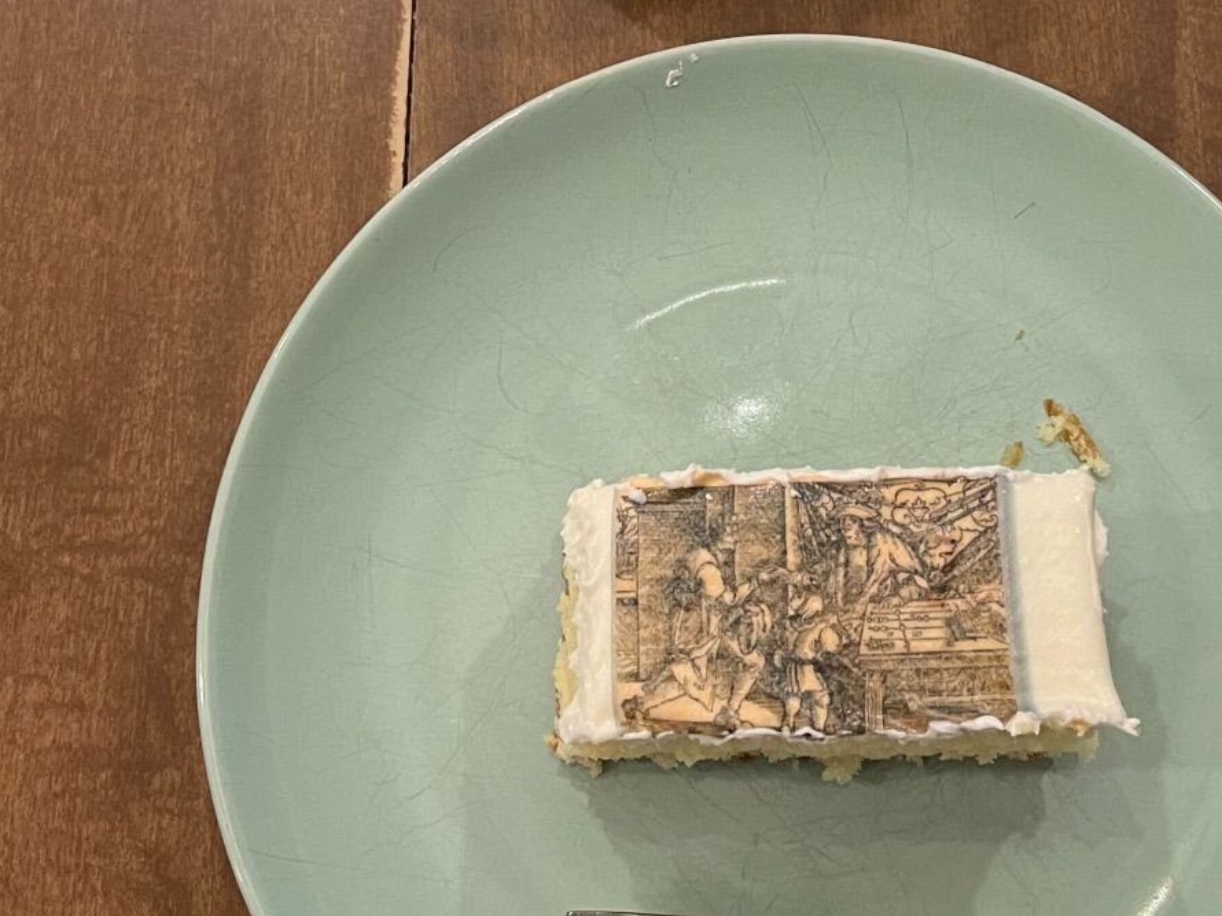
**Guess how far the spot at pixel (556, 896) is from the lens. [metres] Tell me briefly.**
The camera is 0.404 m from the spot at pixel (556, 896).

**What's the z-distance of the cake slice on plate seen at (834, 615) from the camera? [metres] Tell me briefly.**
Roughly 0.397 m.

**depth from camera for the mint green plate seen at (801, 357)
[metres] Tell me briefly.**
It's about 0.440 m away.

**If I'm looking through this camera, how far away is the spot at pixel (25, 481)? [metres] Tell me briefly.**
The depth is 0.441 m.

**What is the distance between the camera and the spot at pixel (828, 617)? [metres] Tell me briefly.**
Roughly 0.397 m.

